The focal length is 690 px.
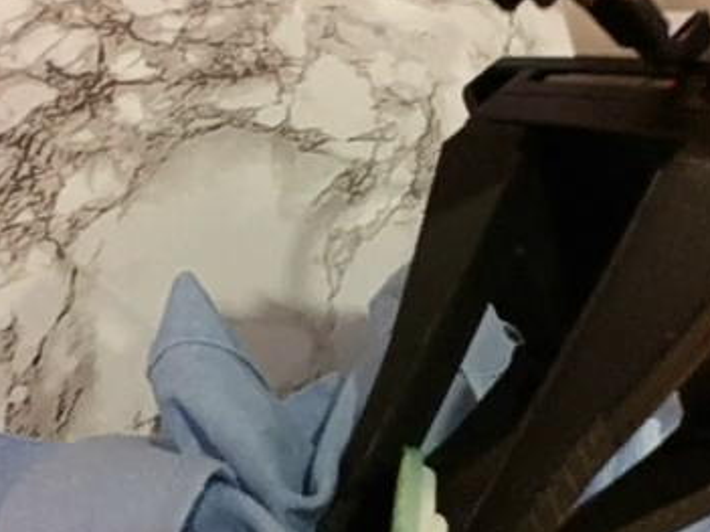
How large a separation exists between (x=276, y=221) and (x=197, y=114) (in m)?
0.055

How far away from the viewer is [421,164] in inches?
12.31

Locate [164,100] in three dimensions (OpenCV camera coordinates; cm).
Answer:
(-7.5, -6.6, 26.0)

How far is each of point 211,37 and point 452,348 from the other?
0.227 metres

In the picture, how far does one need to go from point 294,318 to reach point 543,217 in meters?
0.134

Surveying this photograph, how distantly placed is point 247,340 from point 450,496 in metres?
0.125

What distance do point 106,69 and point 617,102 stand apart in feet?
0.685

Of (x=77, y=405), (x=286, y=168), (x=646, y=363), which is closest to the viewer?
(x=646, y=363)

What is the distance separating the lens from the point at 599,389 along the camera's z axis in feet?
0.273

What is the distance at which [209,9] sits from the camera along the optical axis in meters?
0.298

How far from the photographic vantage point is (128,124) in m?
0.246

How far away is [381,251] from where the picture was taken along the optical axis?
27.4 cm

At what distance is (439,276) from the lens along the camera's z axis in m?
0.112

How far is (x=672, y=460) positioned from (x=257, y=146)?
8.09 inches

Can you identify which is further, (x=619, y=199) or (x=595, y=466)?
(x=619, y=199)

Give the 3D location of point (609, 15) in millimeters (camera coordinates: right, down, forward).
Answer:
(38, -39, 96)

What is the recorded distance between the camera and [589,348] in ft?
0.282

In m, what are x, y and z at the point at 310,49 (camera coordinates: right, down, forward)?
(-0.022, -0.103, 0.318)

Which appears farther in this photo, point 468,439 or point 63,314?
point 63,314

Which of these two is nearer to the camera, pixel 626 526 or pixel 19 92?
pixel 626 526

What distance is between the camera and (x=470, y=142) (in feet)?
0.405

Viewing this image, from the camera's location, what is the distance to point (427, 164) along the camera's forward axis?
316 millimetres

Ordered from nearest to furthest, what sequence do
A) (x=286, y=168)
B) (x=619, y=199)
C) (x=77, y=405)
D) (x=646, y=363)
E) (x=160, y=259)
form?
(x=646, y=363) < (x=619, y=199) < (x=77, y=405) < (x=160, y=259) < (x=286, y=168)
